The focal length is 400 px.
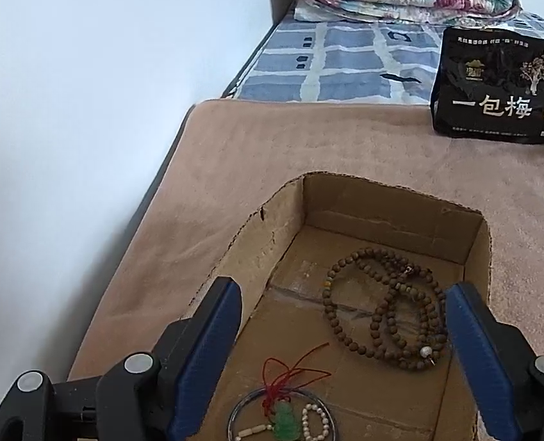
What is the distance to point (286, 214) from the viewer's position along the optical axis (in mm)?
341

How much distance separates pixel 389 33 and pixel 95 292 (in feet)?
3.018

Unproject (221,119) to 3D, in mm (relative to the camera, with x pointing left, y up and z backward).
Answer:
(73, 140, -541)

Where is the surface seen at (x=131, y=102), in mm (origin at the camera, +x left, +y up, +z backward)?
(160, 127, -408)

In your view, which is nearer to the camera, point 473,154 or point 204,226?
point 204,226

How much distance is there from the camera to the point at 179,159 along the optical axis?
48.6cm

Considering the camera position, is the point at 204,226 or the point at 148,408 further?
the point at 204,226

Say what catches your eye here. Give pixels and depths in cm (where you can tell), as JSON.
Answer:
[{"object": "brown wooden bead strand", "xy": [384, 308]}, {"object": "black printed bag", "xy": [516, 92], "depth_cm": 42.1}, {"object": "shallow cardboard box", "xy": [477, 248]}]

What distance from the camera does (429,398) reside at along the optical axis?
0.768 feet

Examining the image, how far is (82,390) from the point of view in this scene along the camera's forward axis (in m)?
0.080

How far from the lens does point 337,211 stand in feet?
1.152

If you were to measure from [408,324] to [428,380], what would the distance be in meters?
0.049

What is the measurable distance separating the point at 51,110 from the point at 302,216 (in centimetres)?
24.3

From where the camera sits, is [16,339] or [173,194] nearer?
[16,339]

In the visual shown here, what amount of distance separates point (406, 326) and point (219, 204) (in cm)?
23.3

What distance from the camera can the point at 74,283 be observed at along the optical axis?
12.80 inches

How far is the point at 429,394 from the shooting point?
0.236 m

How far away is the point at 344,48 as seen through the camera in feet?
2.729
